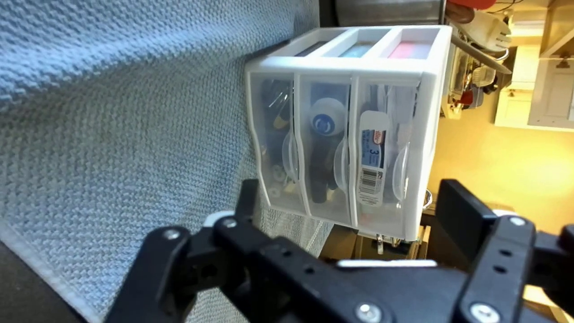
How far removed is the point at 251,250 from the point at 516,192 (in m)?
4.22

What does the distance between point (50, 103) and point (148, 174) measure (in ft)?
0.26

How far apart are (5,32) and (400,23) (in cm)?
45.6

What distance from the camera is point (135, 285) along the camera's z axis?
0.09m

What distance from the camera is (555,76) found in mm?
1949

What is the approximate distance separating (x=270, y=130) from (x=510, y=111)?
3.91 meters

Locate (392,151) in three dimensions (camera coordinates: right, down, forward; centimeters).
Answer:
(8.8, -0.9, 28.1)

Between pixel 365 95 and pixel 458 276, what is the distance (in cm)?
20.1

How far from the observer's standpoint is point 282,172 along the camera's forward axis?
356 millimetres

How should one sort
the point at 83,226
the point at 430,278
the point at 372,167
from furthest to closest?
the point at 372,167 → the point at 83,226 → the point at 430,278

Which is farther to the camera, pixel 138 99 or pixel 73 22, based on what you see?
pixel 138 99

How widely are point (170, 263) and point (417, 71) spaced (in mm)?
227

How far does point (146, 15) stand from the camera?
0.660 ft

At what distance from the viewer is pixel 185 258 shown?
0.10m

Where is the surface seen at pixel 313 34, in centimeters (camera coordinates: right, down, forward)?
(3.0, -15.9, 41.0)

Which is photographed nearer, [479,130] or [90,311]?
[90,311]

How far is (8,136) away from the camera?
0.15m

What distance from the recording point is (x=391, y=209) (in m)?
0.31

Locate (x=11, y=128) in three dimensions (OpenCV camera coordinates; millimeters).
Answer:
(-126, -15, 150)

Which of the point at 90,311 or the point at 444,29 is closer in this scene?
the point at 90,311

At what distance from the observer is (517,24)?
2.12 meters

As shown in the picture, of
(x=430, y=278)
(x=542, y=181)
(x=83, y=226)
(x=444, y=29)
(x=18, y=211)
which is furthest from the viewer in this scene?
(x=542, y=181)

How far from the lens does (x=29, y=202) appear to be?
6.52 inches
